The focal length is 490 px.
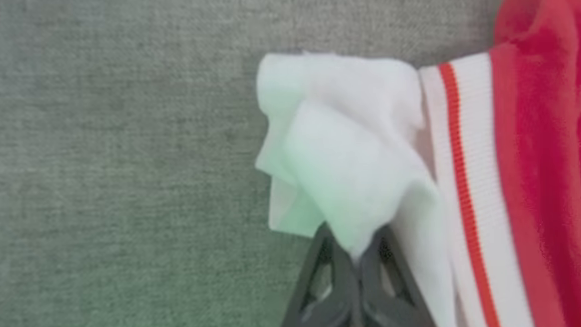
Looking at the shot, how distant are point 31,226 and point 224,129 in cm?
4.9

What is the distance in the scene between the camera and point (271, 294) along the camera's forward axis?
125 mm

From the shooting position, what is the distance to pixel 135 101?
126 mm

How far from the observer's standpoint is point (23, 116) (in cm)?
12.0

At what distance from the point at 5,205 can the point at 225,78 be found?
0.058 meters

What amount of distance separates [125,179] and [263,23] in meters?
0.053

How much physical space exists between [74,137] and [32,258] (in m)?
0.029

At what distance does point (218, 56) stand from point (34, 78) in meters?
0.042

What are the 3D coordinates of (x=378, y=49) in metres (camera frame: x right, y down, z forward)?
(0.024, -0.031, 0.133)

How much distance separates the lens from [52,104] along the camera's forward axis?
12.2cm

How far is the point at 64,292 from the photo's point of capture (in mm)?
122

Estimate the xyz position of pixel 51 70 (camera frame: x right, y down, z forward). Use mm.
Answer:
(-55, -22, 122)

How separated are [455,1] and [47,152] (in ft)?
0.371

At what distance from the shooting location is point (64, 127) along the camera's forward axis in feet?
0.401

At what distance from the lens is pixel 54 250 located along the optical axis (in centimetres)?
12.2

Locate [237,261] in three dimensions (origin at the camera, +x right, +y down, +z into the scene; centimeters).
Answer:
(-1.3, 2.5, 12.6)

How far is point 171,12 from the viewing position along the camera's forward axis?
0.128 metres

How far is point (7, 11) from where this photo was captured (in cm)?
12.0
